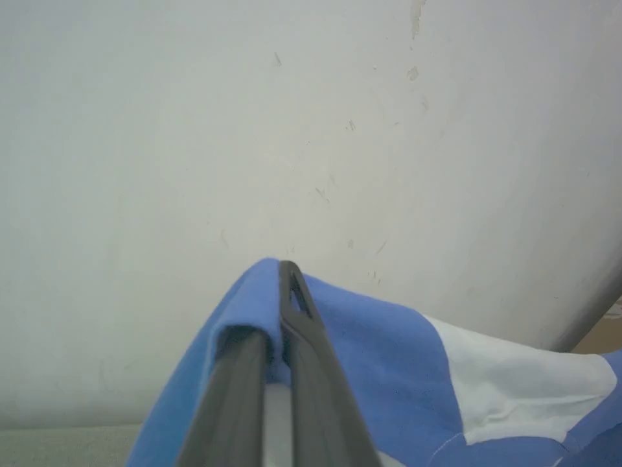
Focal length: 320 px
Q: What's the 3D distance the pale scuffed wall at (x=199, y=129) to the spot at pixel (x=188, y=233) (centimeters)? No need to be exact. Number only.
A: 13
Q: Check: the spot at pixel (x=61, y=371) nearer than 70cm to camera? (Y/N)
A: Y
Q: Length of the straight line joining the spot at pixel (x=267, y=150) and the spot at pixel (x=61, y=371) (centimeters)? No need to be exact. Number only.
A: 42
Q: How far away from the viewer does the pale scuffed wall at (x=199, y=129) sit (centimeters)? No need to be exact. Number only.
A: 35
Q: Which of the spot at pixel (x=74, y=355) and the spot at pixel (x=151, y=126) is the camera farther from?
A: spot at pixel (x=74, y=355)
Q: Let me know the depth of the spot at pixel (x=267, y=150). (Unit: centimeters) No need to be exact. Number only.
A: 39
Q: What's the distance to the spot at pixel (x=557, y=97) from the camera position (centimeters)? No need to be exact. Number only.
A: 52
